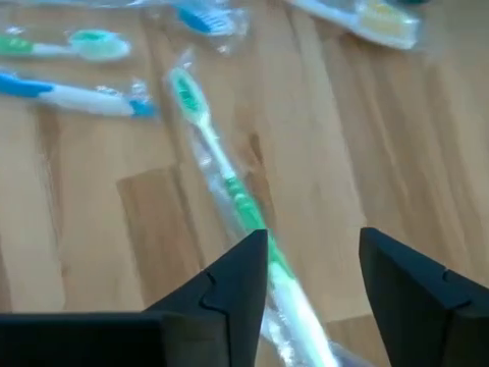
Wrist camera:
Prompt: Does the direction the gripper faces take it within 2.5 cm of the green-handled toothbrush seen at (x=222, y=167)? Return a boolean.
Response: false

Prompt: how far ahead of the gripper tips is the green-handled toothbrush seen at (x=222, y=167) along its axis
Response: 7.0 cm

